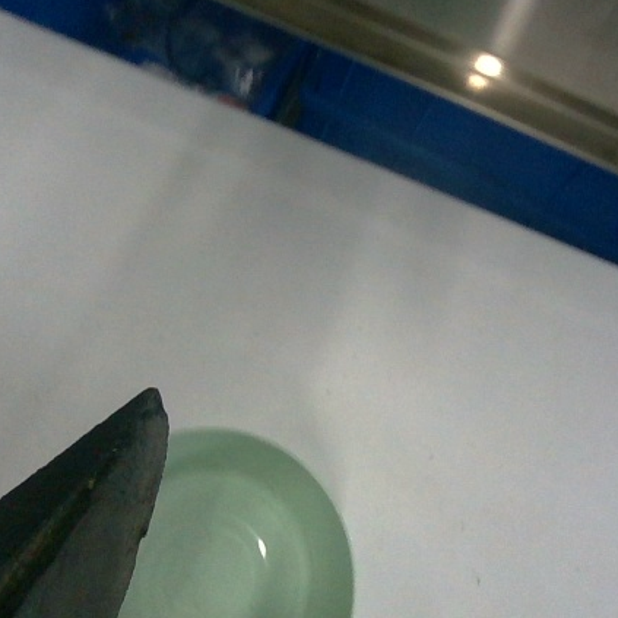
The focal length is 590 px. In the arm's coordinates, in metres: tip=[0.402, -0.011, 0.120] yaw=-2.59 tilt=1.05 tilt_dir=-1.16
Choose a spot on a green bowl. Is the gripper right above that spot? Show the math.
Green bowl: pixel (243, 542)
Spot straight below the gripper: (274, 530)
Gap right in the image ≈ -0.014 m
Gap up in the image ≈ -0.006 m
Image right, in the arm's axes = (cos(yaw), sin(yaw)) = (cos(-2.59), sin(-2.59)) = (-0.852, -0.524)
Image up, in the arm's axes = (-sin(yaw), cos(yaw)) = (0.524, -0.852)
Move = gap right · image right + gap up · image up = -0.014 · (-0.852, -0.524) + (-0.006) · (0.524, -0.852) = (0.009, 0.012) m
New position = tip + move = (0.402, -0.011) + (0.009, 0.012) = (0.411, 0.001) m
Length of the move = √(0.009² + 0.012²) = 0.015 m
Lined up (within 0.02 m)? 0.015 < 0.02, so yes
